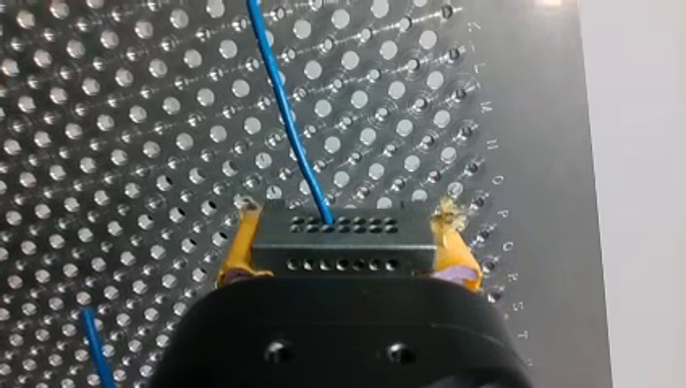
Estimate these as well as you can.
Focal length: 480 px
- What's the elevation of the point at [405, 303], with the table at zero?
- About 7.4 in.
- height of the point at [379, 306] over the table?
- About 7.4 in.
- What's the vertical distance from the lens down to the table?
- About 10.2 in.
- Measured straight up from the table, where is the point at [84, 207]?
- About 0.0 in.
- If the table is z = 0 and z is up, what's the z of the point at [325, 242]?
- About 6.1 in.
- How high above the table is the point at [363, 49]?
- About 0.0 in.
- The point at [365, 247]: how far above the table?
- About 6.2 in.
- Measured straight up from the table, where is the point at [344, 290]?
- About 7.3 in.
